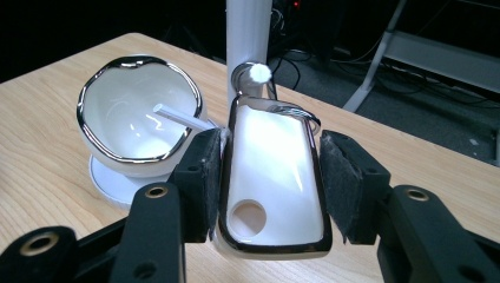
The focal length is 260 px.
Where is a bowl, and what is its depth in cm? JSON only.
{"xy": [138, 142], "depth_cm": 31.9}
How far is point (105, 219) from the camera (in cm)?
27.8
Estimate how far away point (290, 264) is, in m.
0.251
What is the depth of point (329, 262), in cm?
25.4
